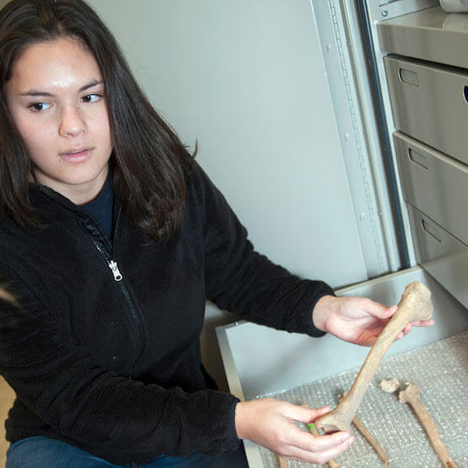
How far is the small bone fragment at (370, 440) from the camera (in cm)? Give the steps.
Edges: (354, 418), (390, 466)
Real size: about 9.6 cm
Apparent size = sqrt((390 - 354)^2 + (466 - 418)^2) = 60 px
Focal length: about 650 px
Depth = focal length * real size / apparent size = 650 * 9.6 / 60 = 104.0 cm
